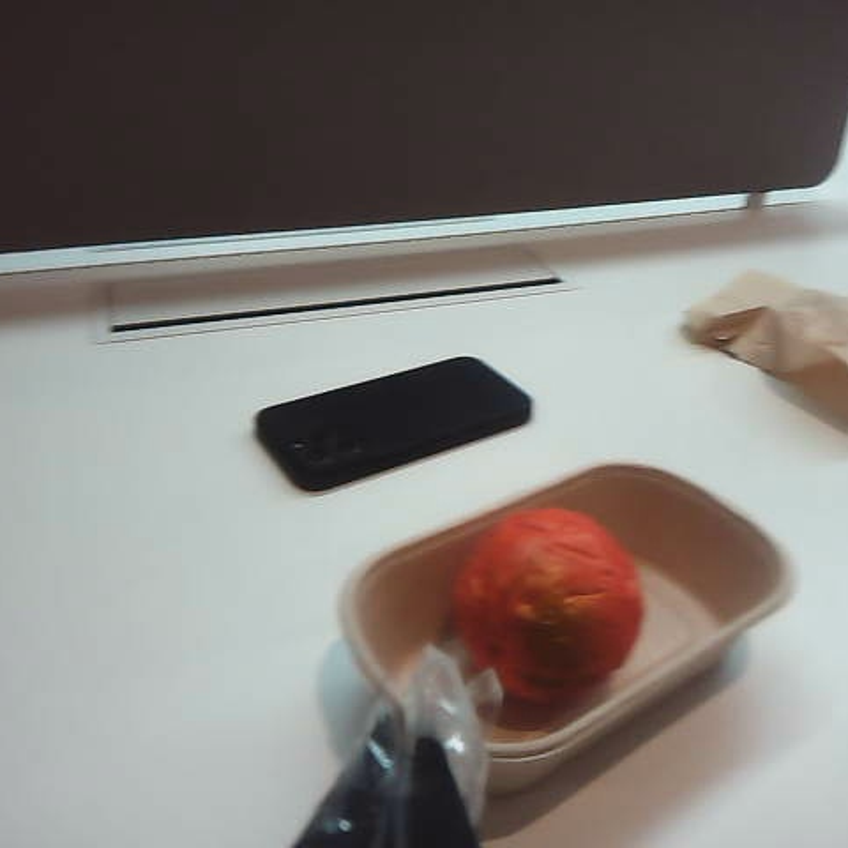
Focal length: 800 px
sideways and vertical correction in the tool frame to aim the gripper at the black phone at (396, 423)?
0.045 m to the left, 0.155 m down
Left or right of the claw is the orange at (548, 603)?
Right
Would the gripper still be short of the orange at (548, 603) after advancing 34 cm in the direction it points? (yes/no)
No
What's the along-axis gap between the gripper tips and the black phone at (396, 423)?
Approx. 0.361 m
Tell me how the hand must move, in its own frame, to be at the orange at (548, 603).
0.033 m to the right, 0.119 m down, 0.160 m forward
